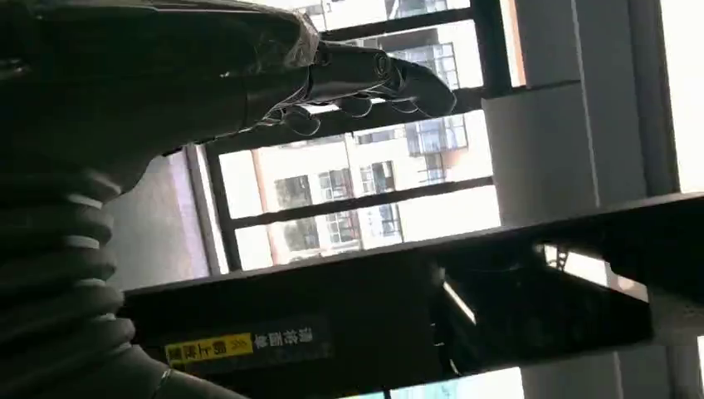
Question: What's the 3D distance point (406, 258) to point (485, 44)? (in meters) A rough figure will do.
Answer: Approximately 2.08 meters.

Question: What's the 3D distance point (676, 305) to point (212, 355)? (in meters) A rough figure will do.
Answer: Approximately 0.48 meters.

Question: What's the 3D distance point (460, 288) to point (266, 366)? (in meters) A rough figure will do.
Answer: Approximately 0.21 meters.

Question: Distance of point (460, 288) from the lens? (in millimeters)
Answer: Approximately 356 millimeters.

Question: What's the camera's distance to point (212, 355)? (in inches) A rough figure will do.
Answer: Approximately 14 inches.

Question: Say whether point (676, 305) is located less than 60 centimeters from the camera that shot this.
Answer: Yes.

